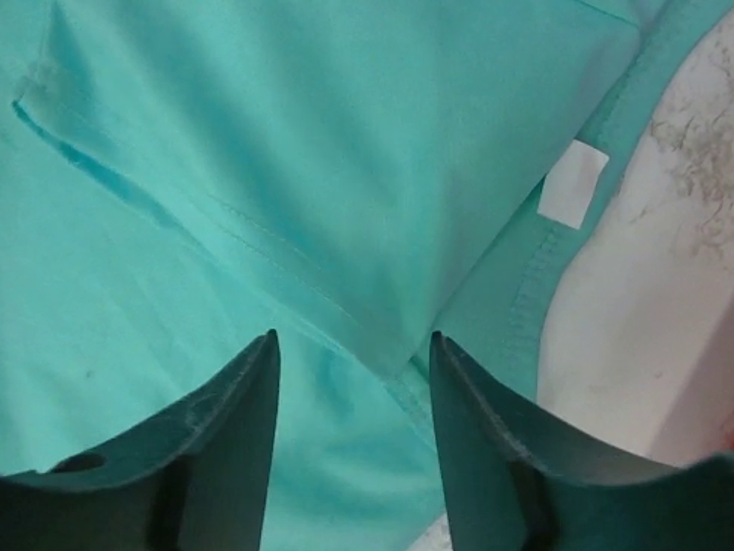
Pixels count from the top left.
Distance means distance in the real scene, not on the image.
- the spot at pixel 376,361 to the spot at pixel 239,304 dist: 5.4 cm
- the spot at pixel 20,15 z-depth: 19.5 cm
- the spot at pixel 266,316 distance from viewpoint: 21.3 cm
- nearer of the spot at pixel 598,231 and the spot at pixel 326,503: the spot at pixel 598,231
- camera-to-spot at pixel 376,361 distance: 21.3 cm
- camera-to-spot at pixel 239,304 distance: 21.3 cm
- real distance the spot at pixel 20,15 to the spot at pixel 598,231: 20.9 cm
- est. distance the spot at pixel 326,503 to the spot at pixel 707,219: 17.2 cm
